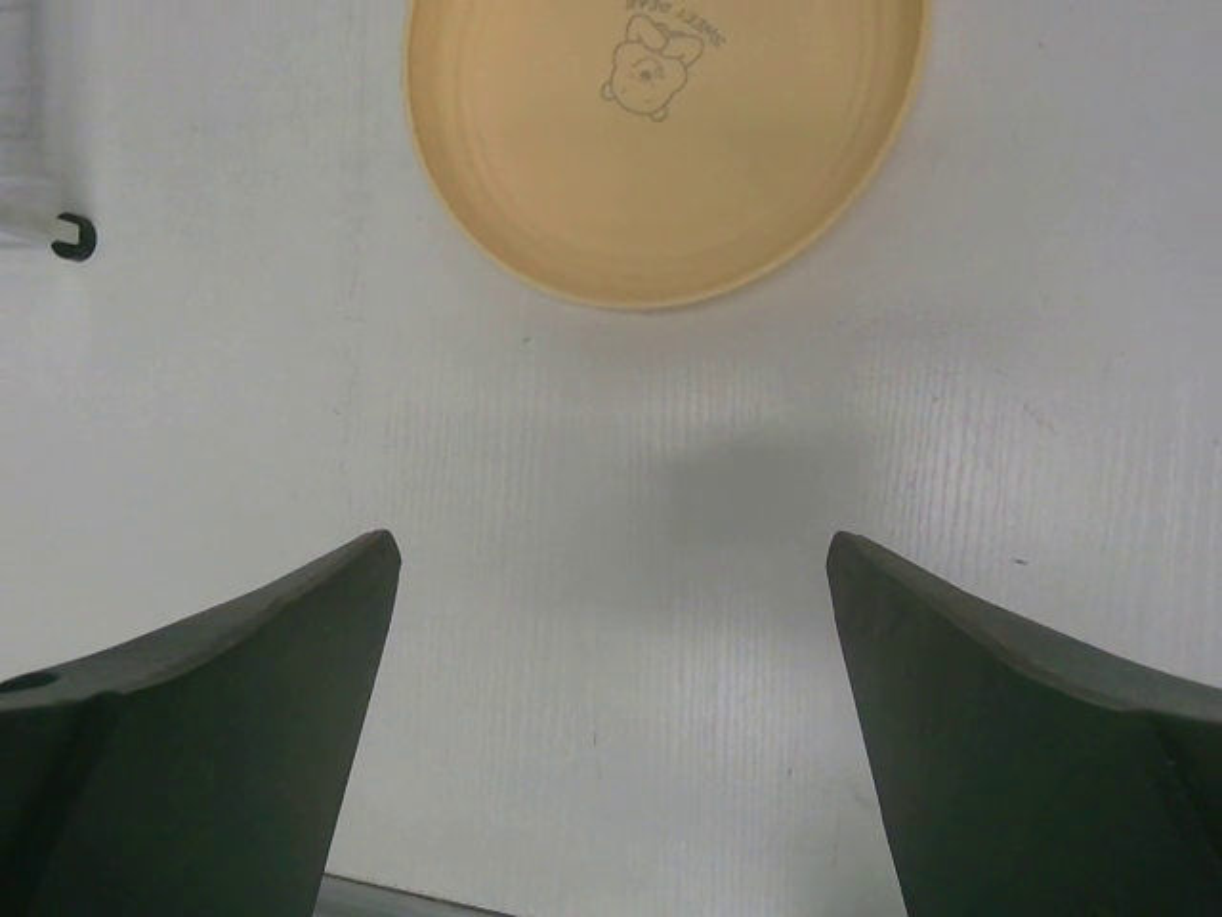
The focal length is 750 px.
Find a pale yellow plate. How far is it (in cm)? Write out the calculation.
Location: (638, 153)
Endpoints: (421, 154), (884, 154)
Apparent span = 884 - 421 = 463 px
Physical span ≈ 17.8 cm
Depth = focal length × physical span / apparent span = 750 × 17.8 / 463 = 28.8 cm
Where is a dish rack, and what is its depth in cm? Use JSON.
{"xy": [31, 220], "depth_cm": 34.8}
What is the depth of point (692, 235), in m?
0.296
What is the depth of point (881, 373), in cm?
28.4
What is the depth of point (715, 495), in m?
0.302
